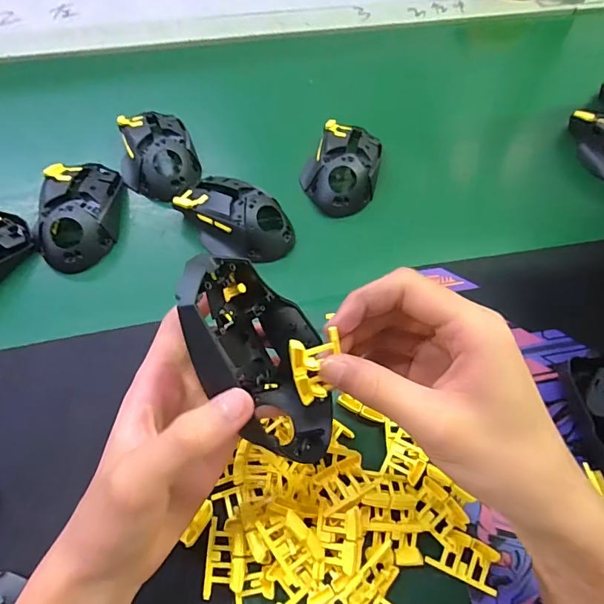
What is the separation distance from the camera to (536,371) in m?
0.341

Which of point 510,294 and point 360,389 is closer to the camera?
point 360,389

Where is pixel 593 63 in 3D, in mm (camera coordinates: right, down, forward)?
(444, -363, 664)

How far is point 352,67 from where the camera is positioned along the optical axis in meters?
0.752

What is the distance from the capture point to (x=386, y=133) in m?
0.797

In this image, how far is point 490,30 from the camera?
67.2 centimetres

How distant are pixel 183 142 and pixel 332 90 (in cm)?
44.1

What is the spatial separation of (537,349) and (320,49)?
62.8cm

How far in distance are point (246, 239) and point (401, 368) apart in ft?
0.602

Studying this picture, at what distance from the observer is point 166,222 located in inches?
16.37

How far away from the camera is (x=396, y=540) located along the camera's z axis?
0.925 feet

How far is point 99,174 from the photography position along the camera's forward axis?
0.415 m

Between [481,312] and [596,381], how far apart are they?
17.8 centimetres

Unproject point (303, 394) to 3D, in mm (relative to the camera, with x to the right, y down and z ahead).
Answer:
(1, 48, 227)

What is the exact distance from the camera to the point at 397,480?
0.299 m

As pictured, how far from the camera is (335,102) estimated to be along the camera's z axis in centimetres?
78.8

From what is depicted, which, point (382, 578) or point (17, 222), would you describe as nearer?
point (382, 578)

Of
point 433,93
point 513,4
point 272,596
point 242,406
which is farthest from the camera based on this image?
point 433,93

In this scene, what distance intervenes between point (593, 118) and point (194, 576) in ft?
1.831

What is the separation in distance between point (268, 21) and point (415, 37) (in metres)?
0.257

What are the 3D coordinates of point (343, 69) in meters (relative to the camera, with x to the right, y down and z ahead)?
(0.071, -0.403, 0.756)

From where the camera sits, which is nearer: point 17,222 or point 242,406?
point 242,406

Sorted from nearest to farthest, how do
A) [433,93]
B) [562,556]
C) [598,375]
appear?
[562,556]
[598,375]
[433,93]
